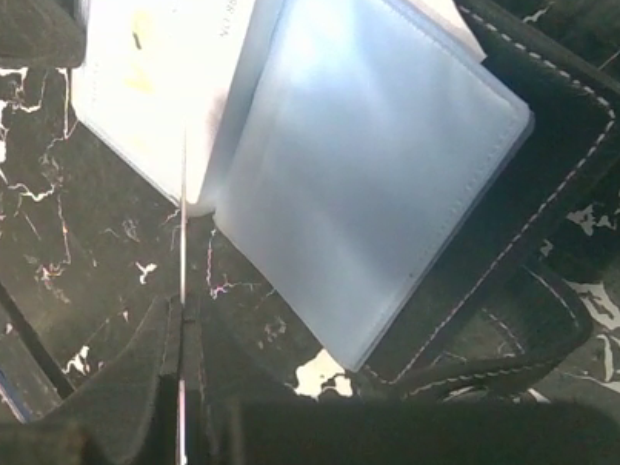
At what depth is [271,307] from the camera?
0.225 metres

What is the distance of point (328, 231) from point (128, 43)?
0.077m

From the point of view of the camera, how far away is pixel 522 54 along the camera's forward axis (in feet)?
0.405

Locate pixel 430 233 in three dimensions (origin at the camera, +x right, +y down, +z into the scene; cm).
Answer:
(2.4, 0.0, 14.5)

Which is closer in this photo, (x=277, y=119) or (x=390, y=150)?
(x=390, y=150)

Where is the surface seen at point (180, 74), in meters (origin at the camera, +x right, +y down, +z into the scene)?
(-0.035, -0.042, 0.175)

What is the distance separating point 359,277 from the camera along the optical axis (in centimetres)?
16.6

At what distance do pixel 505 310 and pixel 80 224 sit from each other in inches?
7.12

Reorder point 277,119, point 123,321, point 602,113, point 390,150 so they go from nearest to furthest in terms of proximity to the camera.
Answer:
1. point 602,113
2. point 390,150
3. point 277,119
4. point 123,321

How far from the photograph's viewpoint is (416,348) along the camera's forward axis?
0.172 metres

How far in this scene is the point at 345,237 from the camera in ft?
0.542

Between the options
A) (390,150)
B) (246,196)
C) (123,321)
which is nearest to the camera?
(390,150)

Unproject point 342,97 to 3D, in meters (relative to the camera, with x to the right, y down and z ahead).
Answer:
(0.007, -0.030, 0.149)

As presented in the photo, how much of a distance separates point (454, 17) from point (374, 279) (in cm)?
6.4

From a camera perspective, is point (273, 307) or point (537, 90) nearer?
point (537, 90)

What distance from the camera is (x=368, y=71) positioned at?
138 millimetres

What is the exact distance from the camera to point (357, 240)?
0.533ft

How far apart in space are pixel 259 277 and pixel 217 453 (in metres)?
0.181

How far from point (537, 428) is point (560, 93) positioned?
0.098 metres

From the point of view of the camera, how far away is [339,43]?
14.0 cm

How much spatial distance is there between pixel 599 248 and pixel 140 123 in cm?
12.3

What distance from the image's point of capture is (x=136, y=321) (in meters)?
0.282

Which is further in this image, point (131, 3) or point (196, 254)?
point (196, 254)
